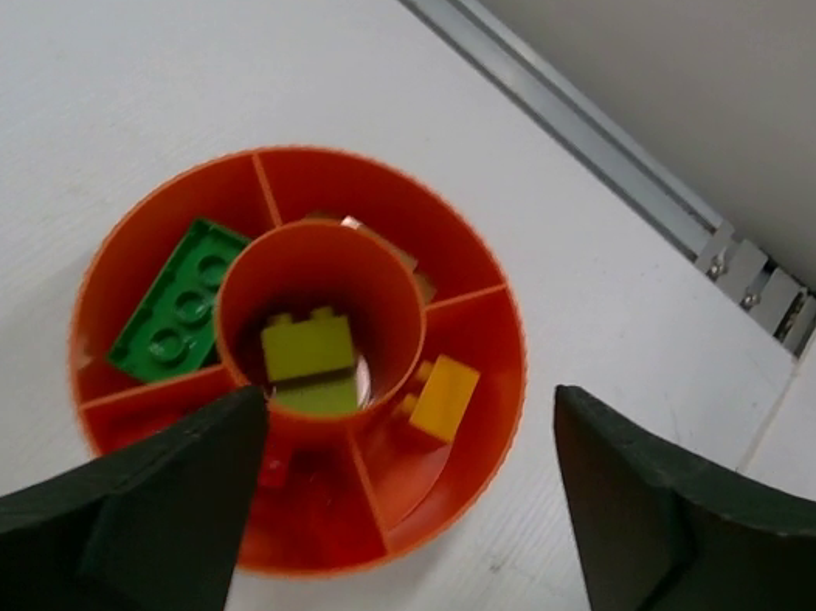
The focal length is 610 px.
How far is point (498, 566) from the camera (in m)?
0.288
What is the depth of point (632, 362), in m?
0.342
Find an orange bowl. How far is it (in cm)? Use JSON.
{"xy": [464, 487], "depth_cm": 21.2}
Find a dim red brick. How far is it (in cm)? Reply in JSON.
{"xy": [273, 472], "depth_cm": 20.4}
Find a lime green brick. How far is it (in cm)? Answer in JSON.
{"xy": [309, 343], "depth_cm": 22.2}
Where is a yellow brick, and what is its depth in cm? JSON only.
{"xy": [444, 397], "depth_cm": 24.3}
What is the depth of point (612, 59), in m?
0.406
